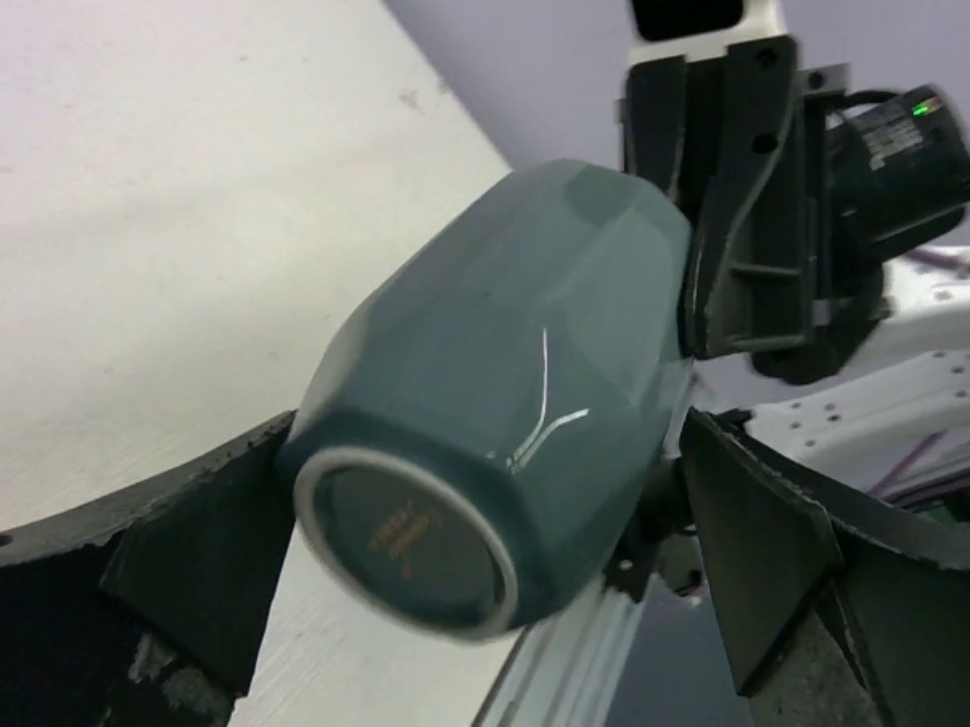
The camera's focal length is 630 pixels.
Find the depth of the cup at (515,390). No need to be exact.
4 inches
